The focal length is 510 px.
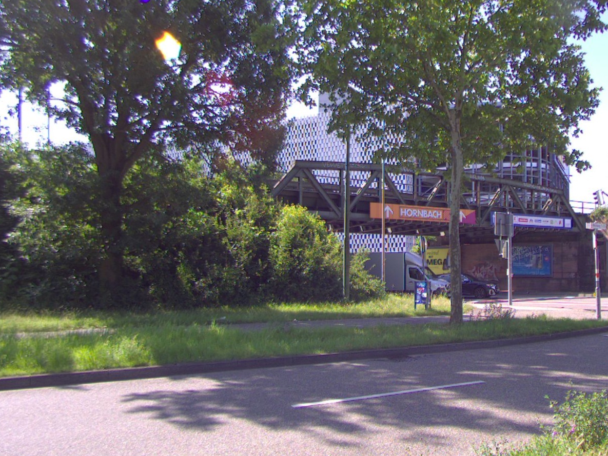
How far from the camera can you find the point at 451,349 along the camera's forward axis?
10.1 m

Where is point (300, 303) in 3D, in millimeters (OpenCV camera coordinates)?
(-102, 2886, 20029)

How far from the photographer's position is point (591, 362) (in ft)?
26.4

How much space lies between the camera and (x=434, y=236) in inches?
1912

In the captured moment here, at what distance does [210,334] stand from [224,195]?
15.6 metres

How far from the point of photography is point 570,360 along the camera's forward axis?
27.2ft

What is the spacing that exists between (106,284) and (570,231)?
38.8 meters

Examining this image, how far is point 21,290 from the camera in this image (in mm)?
19609

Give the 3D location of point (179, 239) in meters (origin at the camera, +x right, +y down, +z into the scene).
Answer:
(-4.84, 0.46, 20.78)

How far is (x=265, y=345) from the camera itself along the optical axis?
9785mm

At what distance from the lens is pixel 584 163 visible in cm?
1455

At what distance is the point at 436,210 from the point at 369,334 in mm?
26309

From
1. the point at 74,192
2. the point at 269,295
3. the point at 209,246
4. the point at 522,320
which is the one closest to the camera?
the point at 522,320

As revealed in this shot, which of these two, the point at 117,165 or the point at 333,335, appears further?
the point at 117,165

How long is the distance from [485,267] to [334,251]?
24691 millimetres

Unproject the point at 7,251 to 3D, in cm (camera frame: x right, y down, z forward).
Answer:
(-1081, 89, 2019)

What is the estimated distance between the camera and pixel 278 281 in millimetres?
21919

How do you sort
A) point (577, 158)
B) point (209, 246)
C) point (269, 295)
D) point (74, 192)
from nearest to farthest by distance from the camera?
point (577, 158) → point (74, 192) → point (269, 295) → point (209, 246)

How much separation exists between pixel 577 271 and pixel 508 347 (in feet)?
120

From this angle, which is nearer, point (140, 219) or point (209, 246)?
point (140, 219)

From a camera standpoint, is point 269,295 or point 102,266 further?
point 269,295

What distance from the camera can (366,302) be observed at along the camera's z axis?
66.7 ft

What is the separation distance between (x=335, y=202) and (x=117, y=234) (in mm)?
17061
